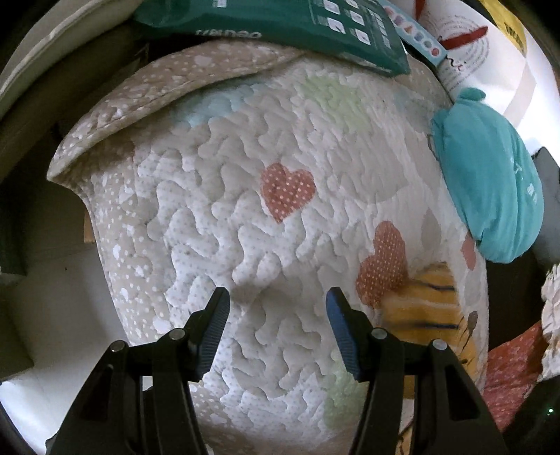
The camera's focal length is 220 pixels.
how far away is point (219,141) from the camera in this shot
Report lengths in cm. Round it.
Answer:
The camera is 14 cm from point (219,141).
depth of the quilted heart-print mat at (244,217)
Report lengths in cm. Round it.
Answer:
Close to 14 cm.
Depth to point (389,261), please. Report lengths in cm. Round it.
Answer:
It's about 19 cm away.
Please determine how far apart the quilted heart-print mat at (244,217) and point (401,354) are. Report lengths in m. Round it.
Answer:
Approximately 0.12 m.
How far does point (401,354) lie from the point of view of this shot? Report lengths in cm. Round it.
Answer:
6 cm, roughly.
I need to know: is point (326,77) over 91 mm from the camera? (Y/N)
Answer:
Y
